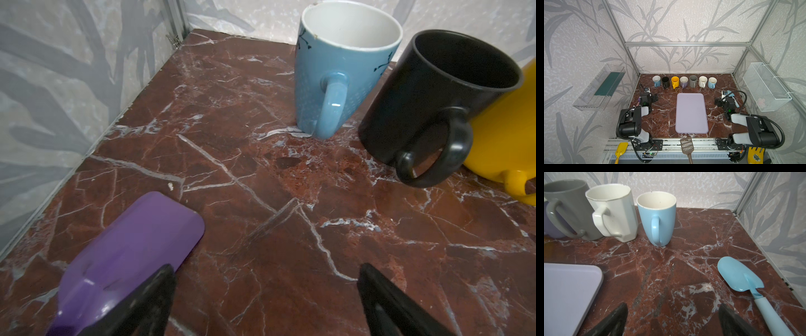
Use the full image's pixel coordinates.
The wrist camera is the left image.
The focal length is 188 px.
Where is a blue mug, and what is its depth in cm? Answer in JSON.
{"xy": [345, 66], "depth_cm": 14.0}
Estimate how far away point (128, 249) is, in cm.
13.6
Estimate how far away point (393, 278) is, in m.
0.15
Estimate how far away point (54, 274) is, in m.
0.14
